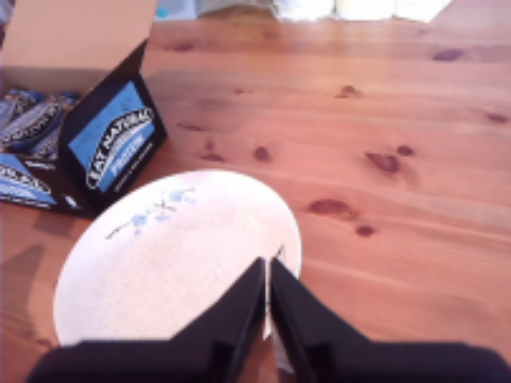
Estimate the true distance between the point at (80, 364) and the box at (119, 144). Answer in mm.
About 359 mm
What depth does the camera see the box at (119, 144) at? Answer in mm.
About 382 mm
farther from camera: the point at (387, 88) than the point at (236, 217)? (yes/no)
Yes
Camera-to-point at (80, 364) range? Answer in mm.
About 53 mm
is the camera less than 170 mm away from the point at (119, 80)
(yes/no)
No
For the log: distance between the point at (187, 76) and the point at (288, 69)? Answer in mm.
About 158 mm
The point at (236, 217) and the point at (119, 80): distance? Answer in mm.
About 178 mm
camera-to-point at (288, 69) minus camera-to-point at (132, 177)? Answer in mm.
About 115 mm
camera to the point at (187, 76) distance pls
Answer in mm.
About 559 mm
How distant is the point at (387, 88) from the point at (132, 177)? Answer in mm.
About 323 mm
